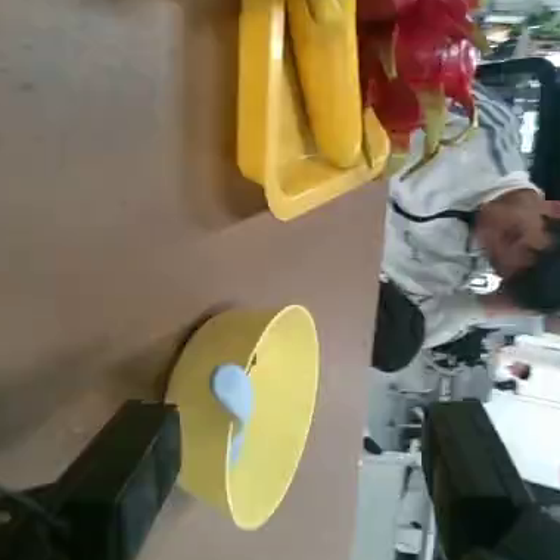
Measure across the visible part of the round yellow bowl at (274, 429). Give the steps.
True size ≈ 10.9 cm
Opposite edges: (242, 310), (242, 528)
Size in pixels = 528 - 310 = 218 px
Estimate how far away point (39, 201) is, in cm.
19.7
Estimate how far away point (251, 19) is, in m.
0.292
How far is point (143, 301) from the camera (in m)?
0.262
